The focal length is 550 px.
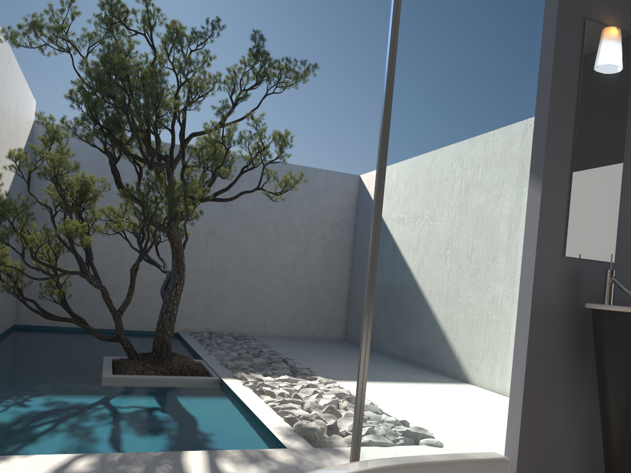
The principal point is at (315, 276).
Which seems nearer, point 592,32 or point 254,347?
point 592,32

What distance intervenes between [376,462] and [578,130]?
2.70m

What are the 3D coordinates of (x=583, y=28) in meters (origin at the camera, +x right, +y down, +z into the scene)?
(1.43, -1.32, 2.91)

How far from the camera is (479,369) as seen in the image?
2873 millimetres

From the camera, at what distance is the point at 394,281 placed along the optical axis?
268 cm

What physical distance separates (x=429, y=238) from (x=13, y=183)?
17.8ft

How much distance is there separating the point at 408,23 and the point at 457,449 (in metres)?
2.17

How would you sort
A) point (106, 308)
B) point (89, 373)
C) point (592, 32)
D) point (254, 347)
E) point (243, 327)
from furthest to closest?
point (243, 327)
point (106, 308)
point (254, 347)
point (89, 373)
point (592, 32)

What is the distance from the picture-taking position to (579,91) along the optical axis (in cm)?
290

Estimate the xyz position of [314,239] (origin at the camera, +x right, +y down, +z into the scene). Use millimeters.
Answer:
(-15, -592, 8777)

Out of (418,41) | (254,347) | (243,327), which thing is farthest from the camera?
(243,327)

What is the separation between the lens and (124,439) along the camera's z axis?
3.14 metres

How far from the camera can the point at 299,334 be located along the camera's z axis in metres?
8.73

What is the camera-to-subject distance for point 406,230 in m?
2.70

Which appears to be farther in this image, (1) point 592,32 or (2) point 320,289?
(2) point 320,289

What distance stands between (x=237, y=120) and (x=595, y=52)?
2892 mm

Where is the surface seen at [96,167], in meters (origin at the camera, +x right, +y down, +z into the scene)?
(-3.06, -1.51, 7.61)

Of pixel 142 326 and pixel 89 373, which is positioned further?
pixel 142 326

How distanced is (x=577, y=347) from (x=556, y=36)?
1.65m

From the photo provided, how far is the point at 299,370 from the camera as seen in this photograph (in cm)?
553

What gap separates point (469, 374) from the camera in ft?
9.36

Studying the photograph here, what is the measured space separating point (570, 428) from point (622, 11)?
2.31 metres

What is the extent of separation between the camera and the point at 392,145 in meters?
2.65
